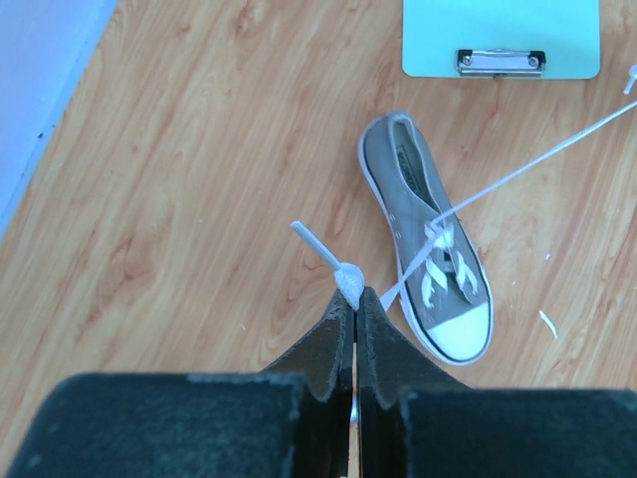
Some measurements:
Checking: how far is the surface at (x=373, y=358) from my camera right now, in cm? 8.4
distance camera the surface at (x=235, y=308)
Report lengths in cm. 47.6
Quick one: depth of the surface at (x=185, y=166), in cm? 49.8
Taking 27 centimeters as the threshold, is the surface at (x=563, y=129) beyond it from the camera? Yes.
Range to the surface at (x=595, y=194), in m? 0.438
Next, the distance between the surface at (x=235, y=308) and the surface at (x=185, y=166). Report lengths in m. 0.168
